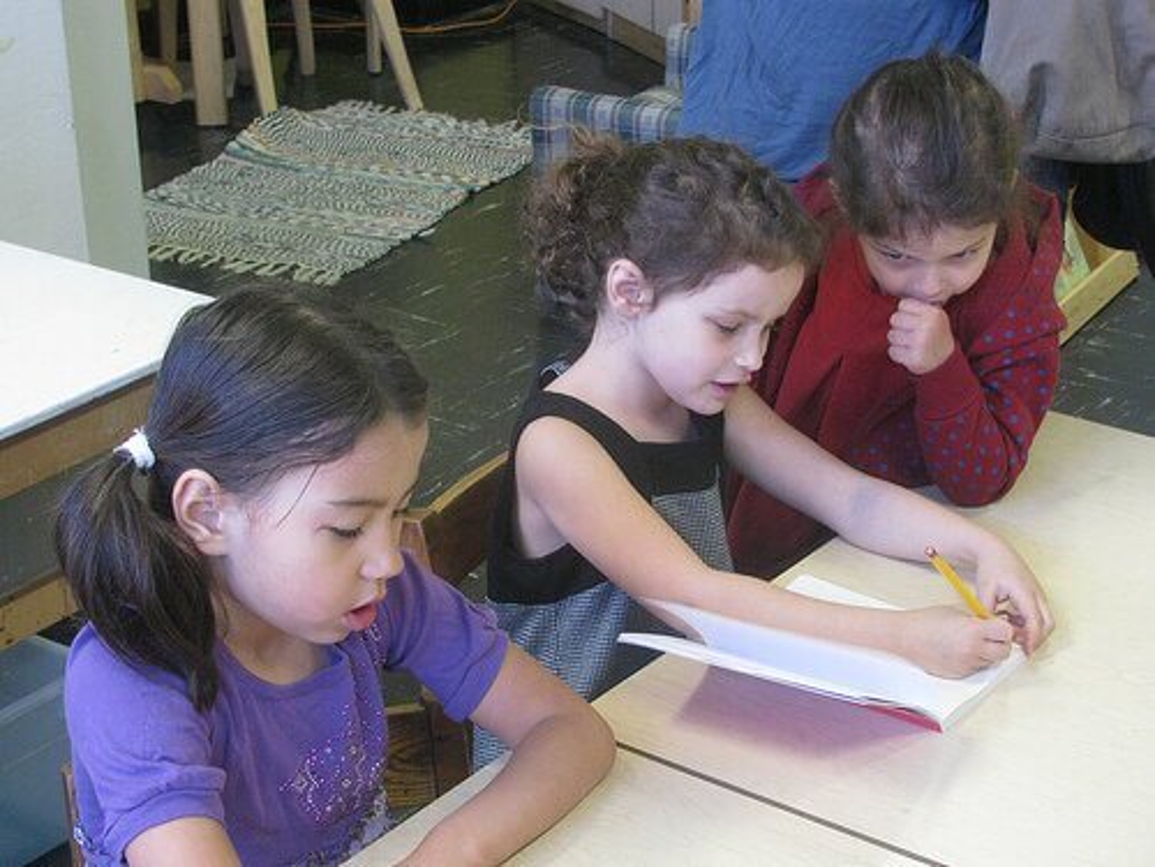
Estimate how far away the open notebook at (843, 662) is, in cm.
134.9
